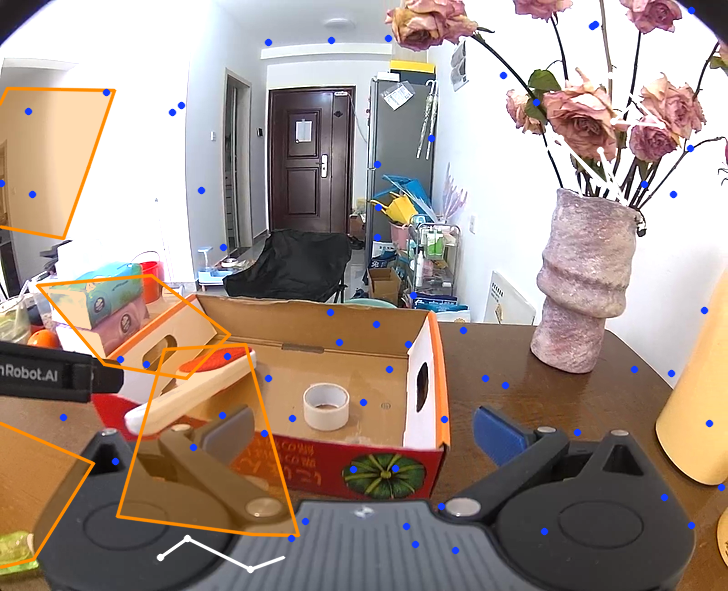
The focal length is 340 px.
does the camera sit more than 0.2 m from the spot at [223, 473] No.
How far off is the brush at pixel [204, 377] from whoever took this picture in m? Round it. Roughly 0.26 m.
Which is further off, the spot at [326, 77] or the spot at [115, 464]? The spot at [326, 77].
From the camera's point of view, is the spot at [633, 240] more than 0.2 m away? Yes.
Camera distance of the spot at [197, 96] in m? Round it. Roughly 2.03 m.
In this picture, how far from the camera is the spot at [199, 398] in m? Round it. Roughly 0.24 m.
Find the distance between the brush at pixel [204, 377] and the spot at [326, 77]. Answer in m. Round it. Roughly 4.61 m.
